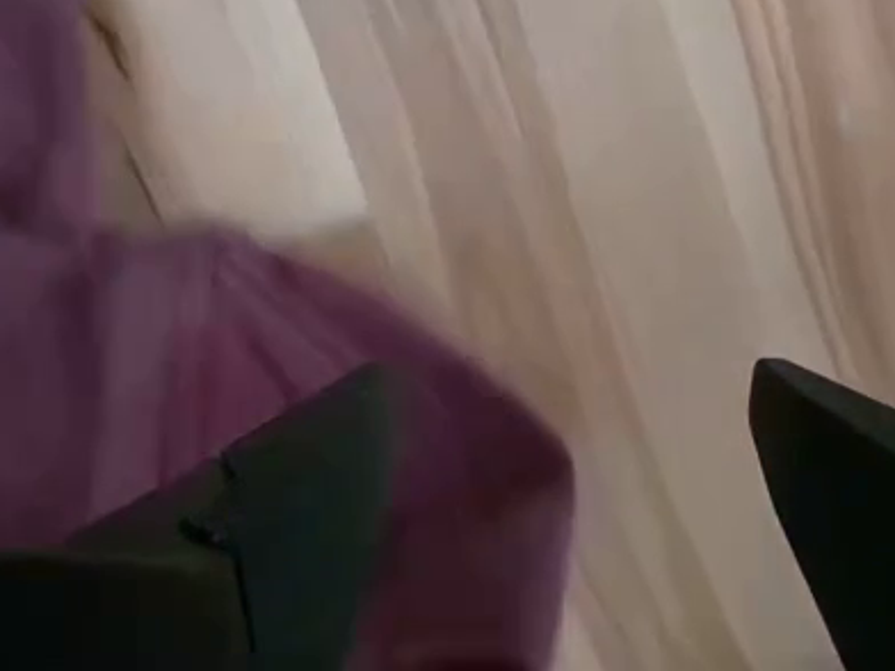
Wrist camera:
* **the cloth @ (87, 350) depth value:** 0.178 meters
* **sideways offset of the cloth from fingertips:** Left: 0.114 meters
